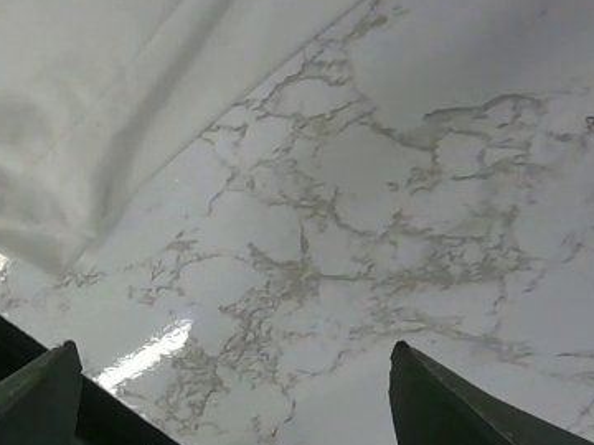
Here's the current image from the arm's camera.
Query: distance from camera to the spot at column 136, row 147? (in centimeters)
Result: Its depth is about 21.4 cm.
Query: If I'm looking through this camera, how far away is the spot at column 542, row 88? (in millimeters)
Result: About 196 mm.
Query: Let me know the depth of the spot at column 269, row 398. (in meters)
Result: It's 0.285 m away.
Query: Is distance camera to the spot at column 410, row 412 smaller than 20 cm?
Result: yep
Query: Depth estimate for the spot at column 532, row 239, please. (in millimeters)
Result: It's 227 mm away.
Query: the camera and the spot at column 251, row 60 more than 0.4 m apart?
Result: nope
